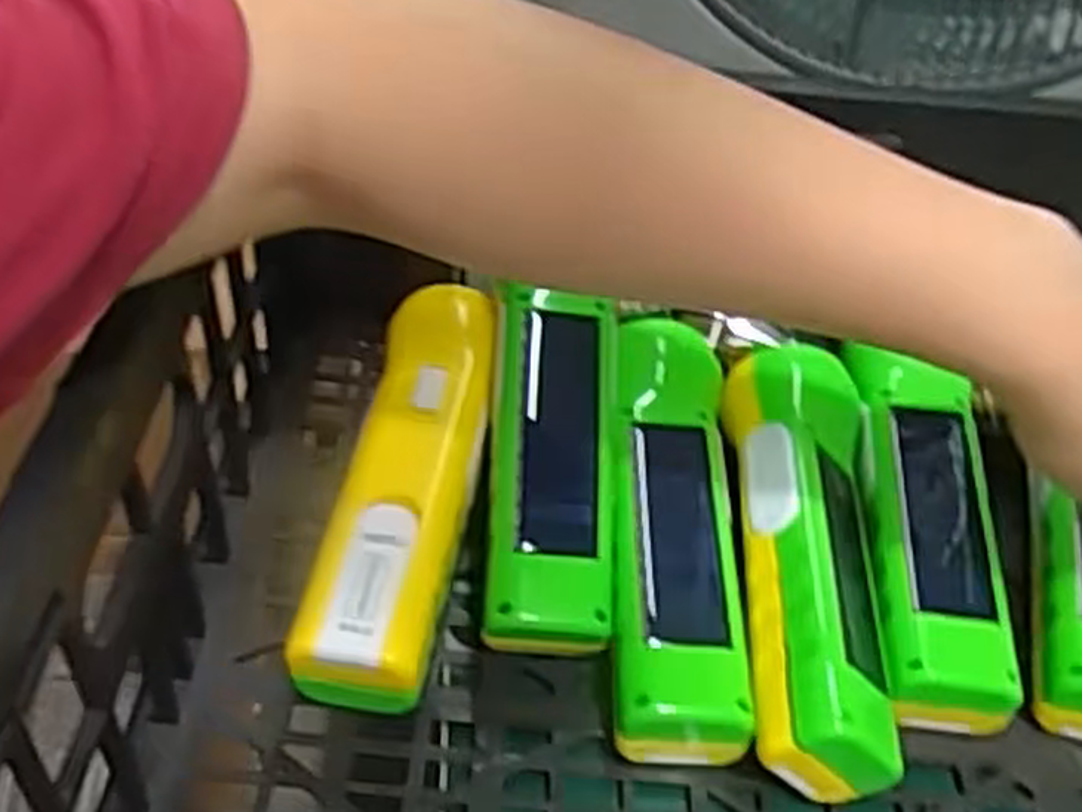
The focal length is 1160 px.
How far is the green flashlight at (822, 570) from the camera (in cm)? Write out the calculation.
Edge pixels: (781, 344), (833, 802)
Real size ≈ 15.8 cm
Apparent size = √((833 - 781)² + (802 - 344)²) = 461 px
Depth = focal length × real size / apparent size = 1160 × 15.8 / 461 = 39.8 cm
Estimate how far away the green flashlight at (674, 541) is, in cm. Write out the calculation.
Edge pixels: (682, 322), (682, 765)
Real size ≈ 15.6 cm
Apparent size = 765 - 322 = 443 px
Depth = focal length × real size / apparent size = 1160 × 15.6 / 443 = 40.8 cm
